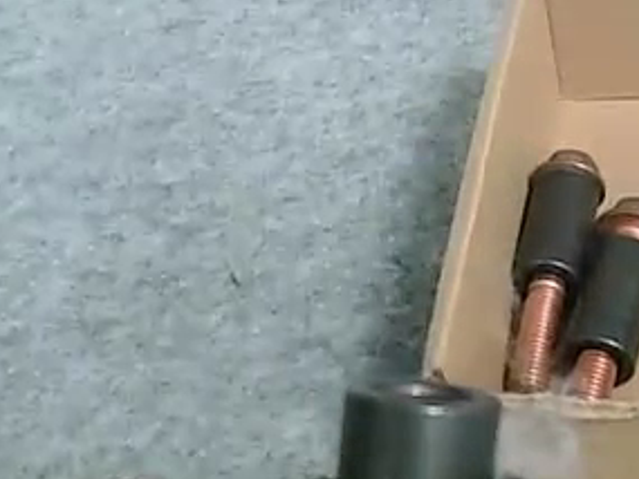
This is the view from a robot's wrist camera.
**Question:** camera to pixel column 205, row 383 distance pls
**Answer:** Around 26.2 cm.

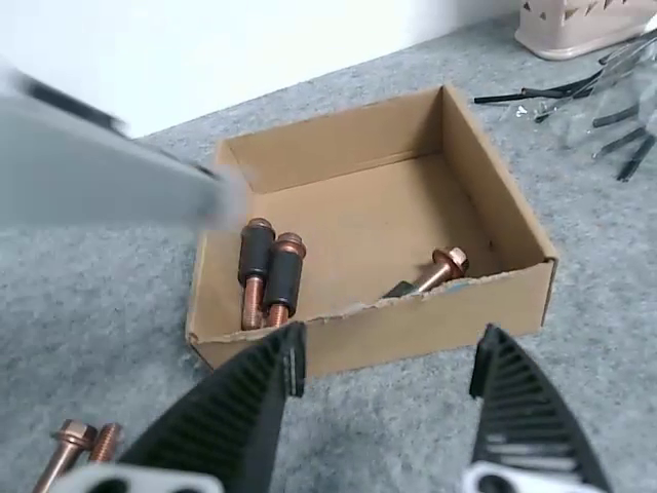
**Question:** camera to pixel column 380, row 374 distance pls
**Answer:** Around 21.4 cm.

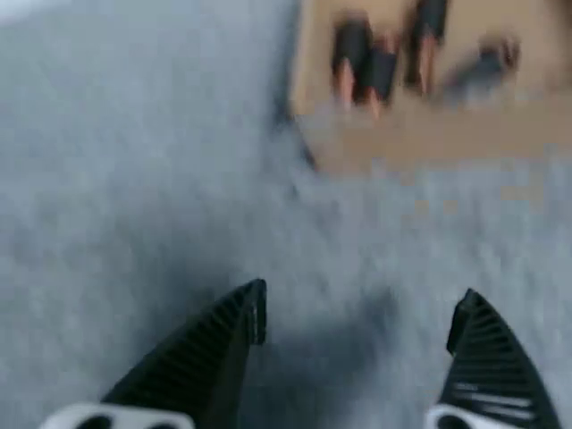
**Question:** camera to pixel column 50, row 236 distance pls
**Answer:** Around 23.3 cm.

